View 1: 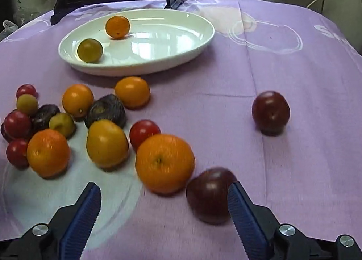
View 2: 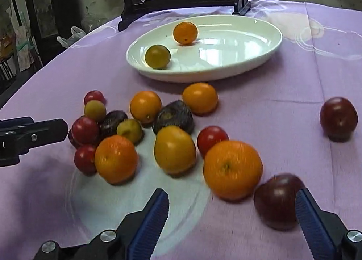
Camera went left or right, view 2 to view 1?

Right

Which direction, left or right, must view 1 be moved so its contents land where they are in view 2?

Right

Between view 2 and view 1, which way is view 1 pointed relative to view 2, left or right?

Right

